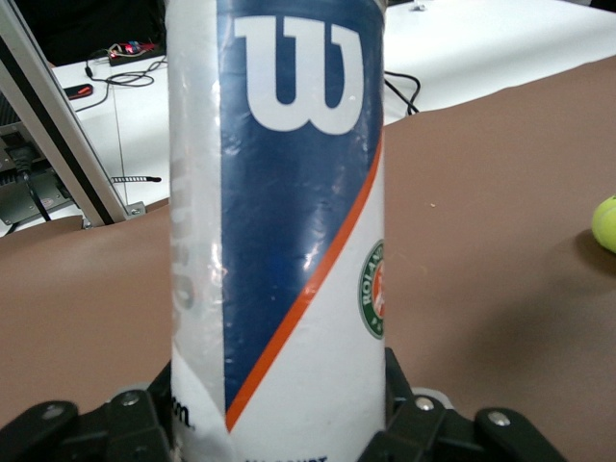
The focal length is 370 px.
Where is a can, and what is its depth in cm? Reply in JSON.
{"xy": [276, 81], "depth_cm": 9.3}
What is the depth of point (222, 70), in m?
0.093
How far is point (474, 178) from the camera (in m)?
0.488
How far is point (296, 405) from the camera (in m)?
0.098
